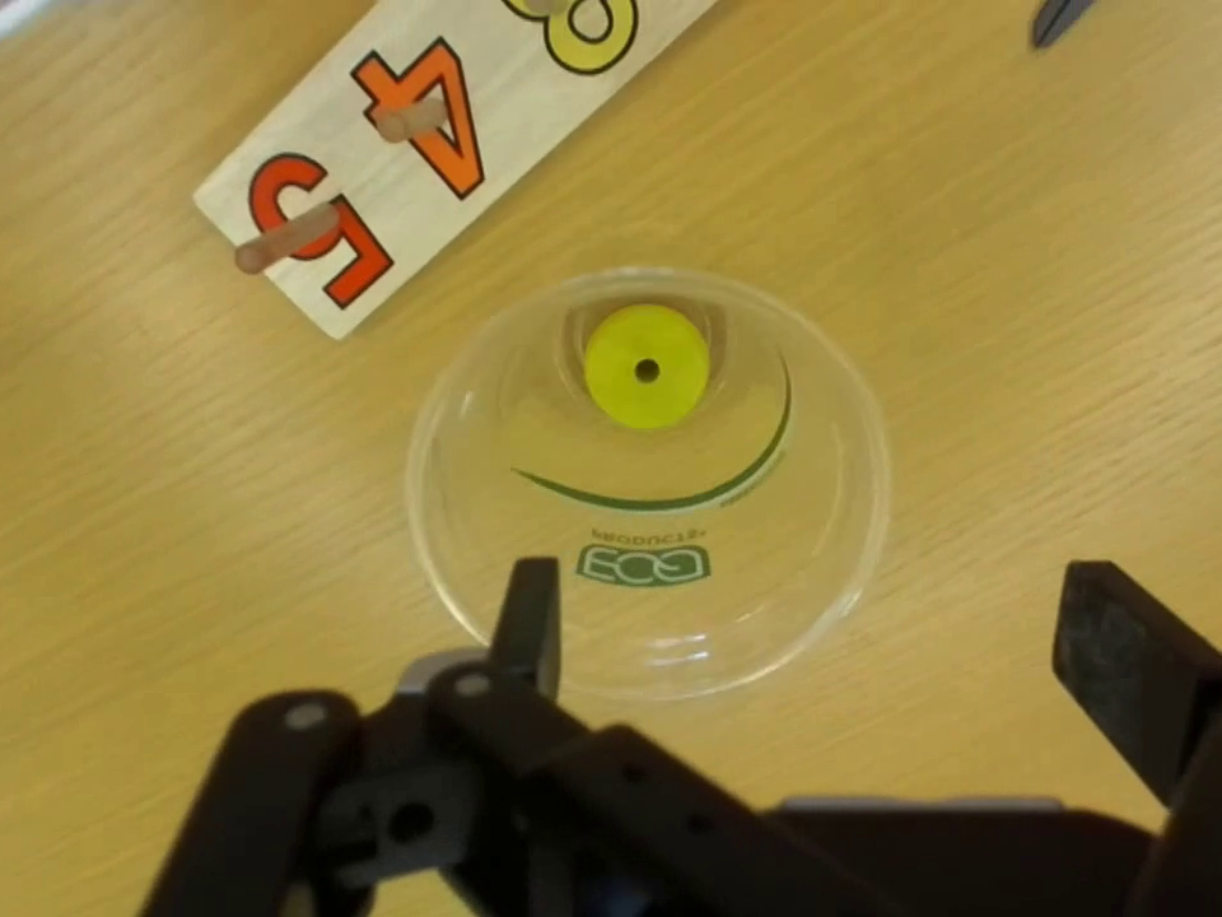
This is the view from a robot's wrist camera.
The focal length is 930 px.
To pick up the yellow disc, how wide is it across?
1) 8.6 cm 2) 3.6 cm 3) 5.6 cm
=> 2) 3.6 cm
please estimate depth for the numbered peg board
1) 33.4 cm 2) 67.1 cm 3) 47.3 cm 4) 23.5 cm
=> 4) 23.5 cm
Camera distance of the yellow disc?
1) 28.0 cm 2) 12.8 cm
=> 1) 28.0 cm
